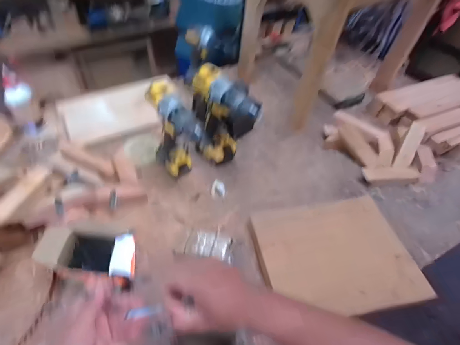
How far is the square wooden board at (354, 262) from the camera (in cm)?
64.3
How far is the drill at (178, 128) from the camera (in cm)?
72.3
